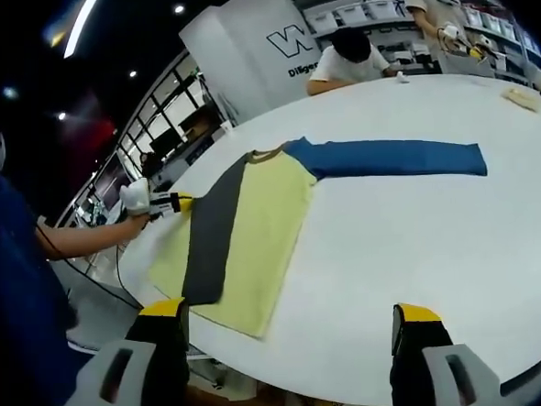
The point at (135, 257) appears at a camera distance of 0.51 meters.
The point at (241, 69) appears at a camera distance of 2.23 meters.
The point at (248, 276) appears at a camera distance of 0.24 meters.
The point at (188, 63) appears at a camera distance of 2.93 meters.
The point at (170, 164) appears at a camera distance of 2.35 meters.
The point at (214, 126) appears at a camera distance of 2.65 meters.
